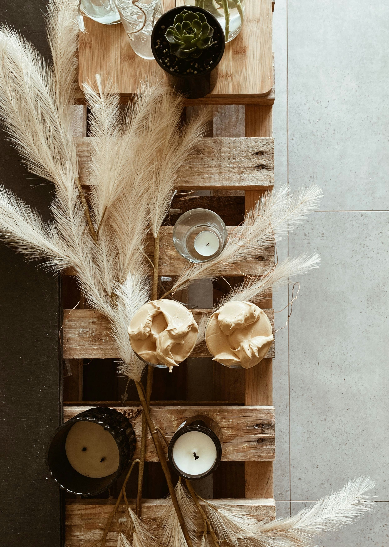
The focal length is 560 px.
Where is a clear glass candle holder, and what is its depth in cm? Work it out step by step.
Location: (199, 235)
Edge pixels: (174, 246), (225, 224)
Size in the image = √((225 − 174)² + (246 − 224)²) = 56 px
Physical size ≈ 8.0 cm
Distance = focal length × physical size ÷ size in the image = 560 × 8.0 ÷ 56 = 80.0 cm
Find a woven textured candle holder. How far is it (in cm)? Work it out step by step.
Location: (63, 463)
Edge pixels: (58, 483), (125, 417)
Size in the image = √((125 − 58)² + (483 − 417)²) = 94 px
Physical size ≈ 13.3 cm
Distance = focal length × physical size ÷ size in the image = 560 × 13.3 ÷ 94 = 79.2 cm
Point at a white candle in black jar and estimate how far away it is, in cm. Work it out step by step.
Location: (196, 448)
Edge pixels: (187, 478), (205, 416)
Size in the image = √((205 − 187)² + (478 − 416)²) = 65 px
Physical size ≈ 9.1 cm
Distance = focal length × physical size ÷ size in the image = 560 × 9.1 ÷ 65 = 78.4 cm
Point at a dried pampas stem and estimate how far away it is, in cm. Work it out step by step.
Location: (147, 387)
Edge pixels: (138, 514), (158, 232)
Size in the image = √((158 − 138)² + (514 − 232)²) = 283 px
Physical size ≈ 43.2 cm
Distance = focal length × physical size ÷ size in the image = 560 × 43.2 ÷ 283 = 85.5 cm
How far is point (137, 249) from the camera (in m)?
0.84
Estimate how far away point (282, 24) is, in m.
1.12
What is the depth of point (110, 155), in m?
0.82
